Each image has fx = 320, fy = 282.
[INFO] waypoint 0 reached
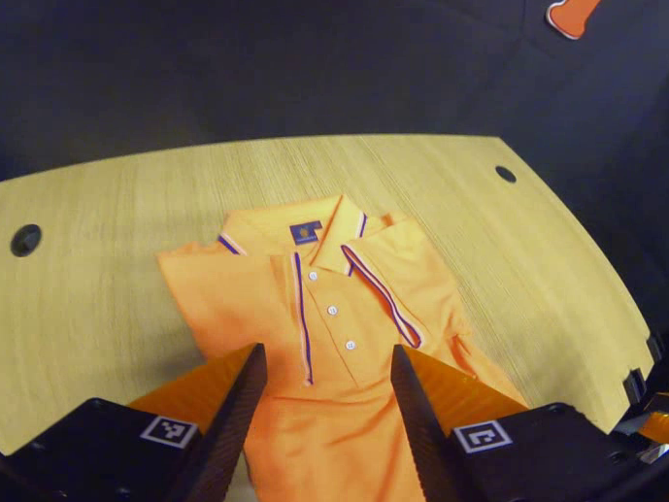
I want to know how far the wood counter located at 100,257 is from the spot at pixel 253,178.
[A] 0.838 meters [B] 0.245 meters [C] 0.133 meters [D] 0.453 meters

[B]

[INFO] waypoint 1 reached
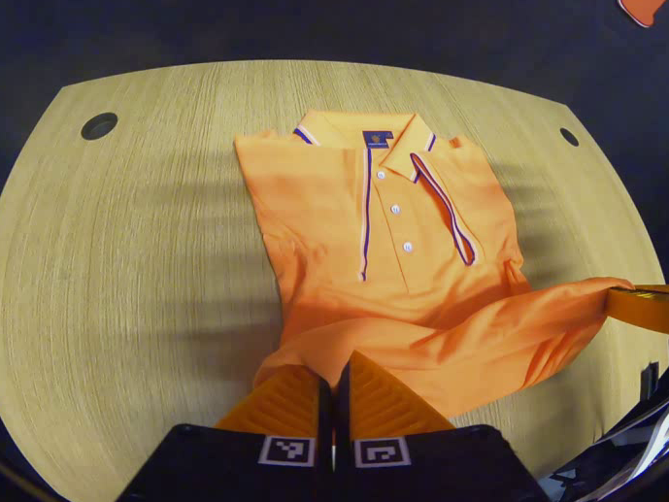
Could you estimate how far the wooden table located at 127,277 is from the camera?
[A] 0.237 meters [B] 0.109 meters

[A]

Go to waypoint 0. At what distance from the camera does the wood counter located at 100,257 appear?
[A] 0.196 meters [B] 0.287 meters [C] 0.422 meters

[B]

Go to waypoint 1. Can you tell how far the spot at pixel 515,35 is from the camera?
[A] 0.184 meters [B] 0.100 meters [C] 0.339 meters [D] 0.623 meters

[C]

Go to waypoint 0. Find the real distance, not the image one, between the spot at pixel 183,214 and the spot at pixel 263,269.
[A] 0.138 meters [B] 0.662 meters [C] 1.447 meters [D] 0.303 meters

[A]

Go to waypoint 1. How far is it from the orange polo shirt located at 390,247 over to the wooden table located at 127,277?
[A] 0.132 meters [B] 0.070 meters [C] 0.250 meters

[C]

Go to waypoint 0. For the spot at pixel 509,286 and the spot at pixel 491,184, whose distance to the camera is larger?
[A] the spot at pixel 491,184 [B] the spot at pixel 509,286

[A]

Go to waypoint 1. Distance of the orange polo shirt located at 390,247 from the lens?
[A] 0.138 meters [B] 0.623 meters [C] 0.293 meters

[C]

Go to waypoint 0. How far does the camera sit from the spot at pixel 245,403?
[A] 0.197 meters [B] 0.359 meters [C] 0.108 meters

[C]

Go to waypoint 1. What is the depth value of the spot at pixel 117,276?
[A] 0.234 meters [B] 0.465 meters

[A]

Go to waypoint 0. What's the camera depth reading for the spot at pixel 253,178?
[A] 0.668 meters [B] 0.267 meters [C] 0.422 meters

[C]

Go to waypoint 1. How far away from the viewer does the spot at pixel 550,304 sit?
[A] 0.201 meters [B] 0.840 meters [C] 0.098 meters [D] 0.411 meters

[A]

